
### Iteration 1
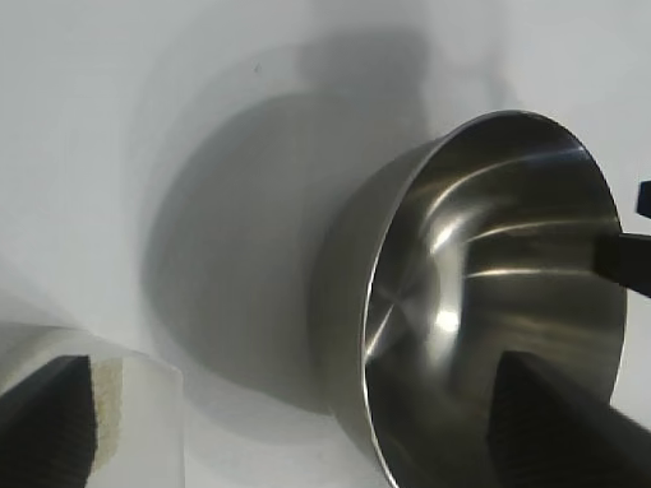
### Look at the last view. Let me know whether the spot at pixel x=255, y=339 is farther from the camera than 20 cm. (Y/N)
Y

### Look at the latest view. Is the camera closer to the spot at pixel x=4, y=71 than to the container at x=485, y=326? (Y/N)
Y


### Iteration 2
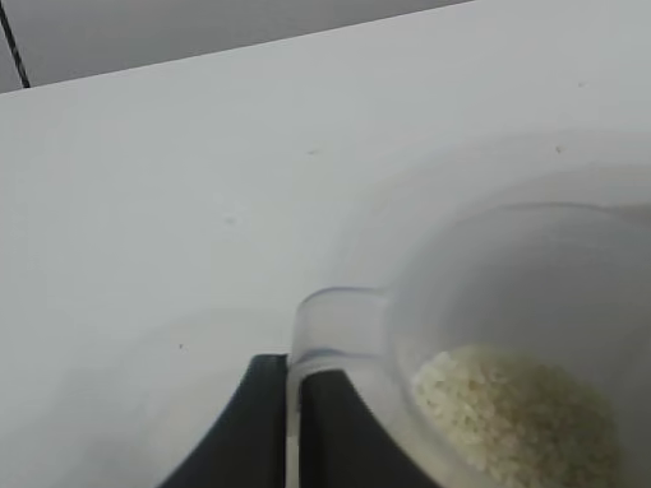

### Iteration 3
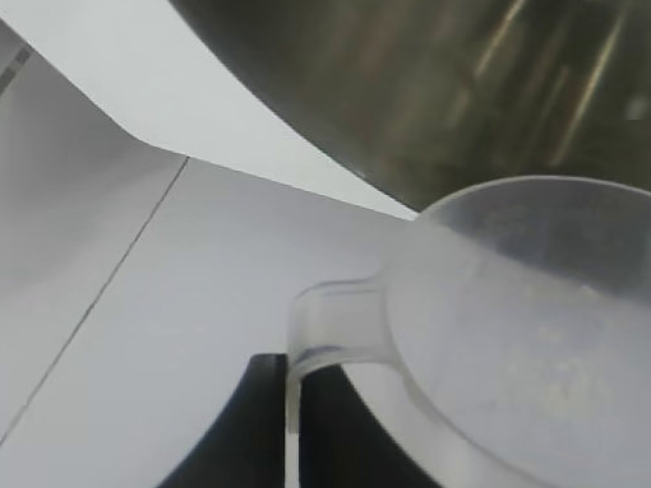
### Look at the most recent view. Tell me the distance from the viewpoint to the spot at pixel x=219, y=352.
55.6 cm

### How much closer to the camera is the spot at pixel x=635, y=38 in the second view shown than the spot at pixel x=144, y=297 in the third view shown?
27.4 cm

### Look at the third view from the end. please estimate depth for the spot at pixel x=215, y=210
34.5 cm

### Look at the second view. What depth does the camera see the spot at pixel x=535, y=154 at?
28.8 cm

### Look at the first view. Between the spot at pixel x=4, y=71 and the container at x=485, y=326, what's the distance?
28.0 cm

